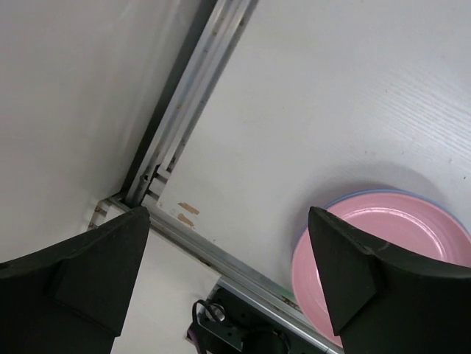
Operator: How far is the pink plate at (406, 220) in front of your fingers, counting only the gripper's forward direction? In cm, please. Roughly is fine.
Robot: 9
